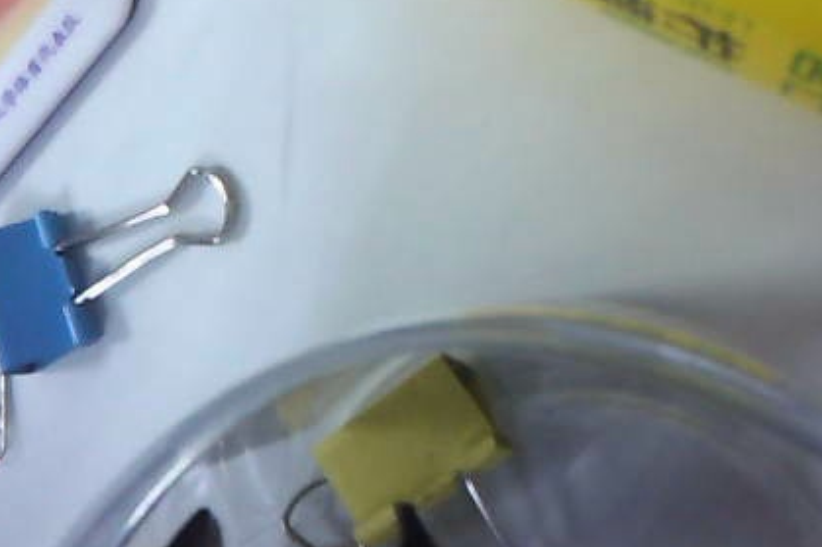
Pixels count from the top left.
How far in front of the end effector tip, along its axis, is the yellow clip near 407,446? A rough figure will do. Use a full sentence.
Measured along the approach axis, the fingertips are short of the yellow clip near 407,446 by 3cm.
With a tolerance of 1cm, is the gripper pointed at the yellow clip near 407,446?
No.
